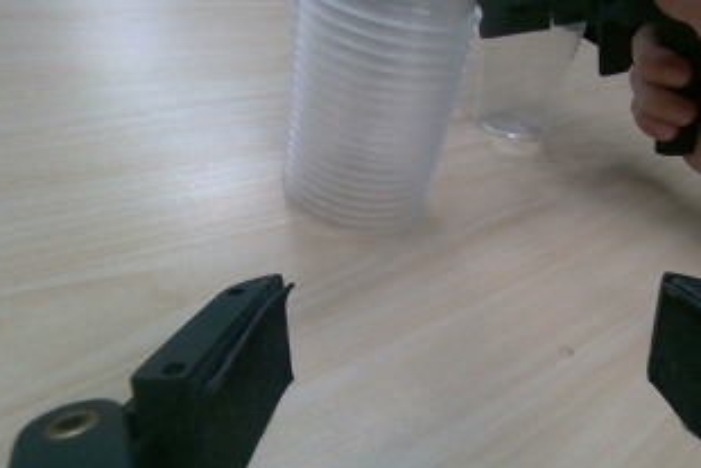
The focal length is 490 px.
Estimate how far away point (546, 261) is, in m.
0.24
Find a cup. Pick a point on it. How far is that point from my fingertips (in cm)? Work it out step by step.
Where the fingertips would meet: pixel (462, 304), depth ~ 11.4 cm
Cup: pixel (525, 59), depth ~ 27.4 cm
Forward = object depth - fingertip depth = 27.4 - 11.4 = 16.0 cm
Right of the fingertips ~ 4.9 cm
Down from the fingertips ~ -12.6 cm
Total distance = sqrt(forward**2 + right**2 + down**2) = sqrt(16.0**2 + 4.9**2 + (-12.6)**2) = 20.9 cm
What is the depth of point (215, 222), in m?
0.21
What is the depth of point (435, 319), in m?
0.20
